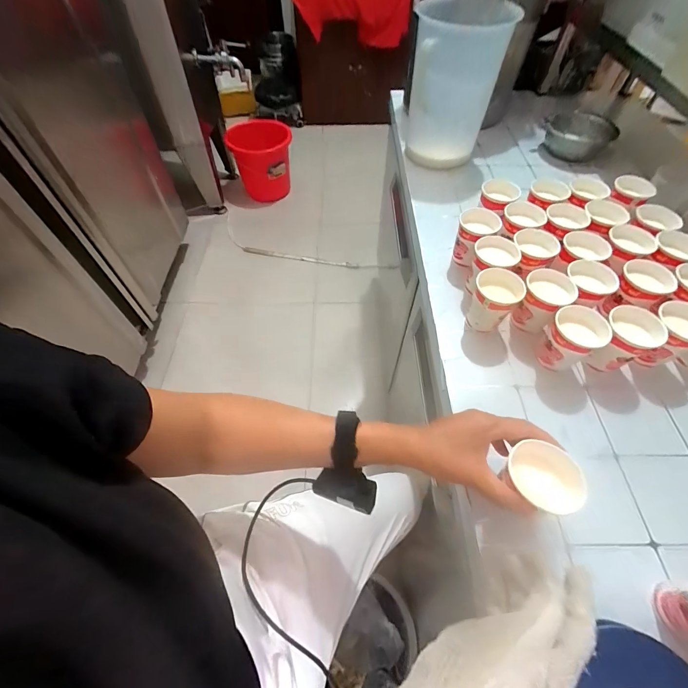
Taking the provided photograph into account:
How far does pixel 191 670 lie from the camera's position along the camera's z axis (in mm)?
197

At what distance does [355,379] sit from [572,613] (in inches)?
60.82

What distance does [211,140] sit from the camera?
202.8 centimetres

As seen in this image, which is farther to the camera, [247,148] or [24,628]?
[247,148]

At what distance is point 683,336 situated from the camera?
17.92 inches

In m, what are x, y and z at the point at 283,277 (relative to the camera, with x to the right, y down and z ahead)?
(-0.323, -0.352, 1.806)

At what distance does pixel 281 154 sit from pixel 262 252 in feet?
1.698

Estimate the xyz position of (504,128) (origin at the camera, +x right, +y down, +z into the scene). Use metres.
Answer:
(0.428, -0.574, 0.903)

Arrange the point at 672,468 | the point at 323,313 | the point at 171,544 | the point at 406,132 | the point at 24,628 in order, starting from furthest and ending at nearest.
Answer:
the point at 323,313 → the point at 406,132 → the point at 672,468 → the point at 171,544 → the point at 24,628

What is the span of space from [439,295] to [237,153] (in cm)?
171.8

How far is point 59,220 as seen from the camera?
933mm

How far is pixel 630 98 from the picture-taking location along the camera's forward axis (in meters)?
1.082

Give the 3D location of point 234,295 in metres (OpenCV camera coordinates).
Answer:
(-0.595, -0.265, 1.837)

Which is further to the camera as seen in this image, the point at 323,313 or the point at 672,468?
the point at 323,313

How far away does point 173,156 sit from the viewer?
2.047 metres

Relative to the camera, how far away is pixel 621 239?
0.576 meters

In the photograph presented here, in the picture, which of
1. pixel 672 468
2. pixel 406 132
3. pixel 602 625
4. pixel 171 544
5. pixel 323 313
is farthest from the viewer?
pixel 323 313

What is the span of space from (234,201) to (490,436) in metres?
2.029

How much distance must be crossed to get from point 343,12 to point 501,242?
2.196 meters

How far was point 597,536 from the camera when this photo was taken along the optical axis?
1.375 feet

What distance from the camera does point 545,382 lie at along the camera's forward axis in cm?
49.9

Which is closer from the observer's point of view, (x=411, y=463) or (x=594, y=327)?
(x=411, y=463)

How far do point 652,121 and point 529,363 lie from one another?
1.186 m
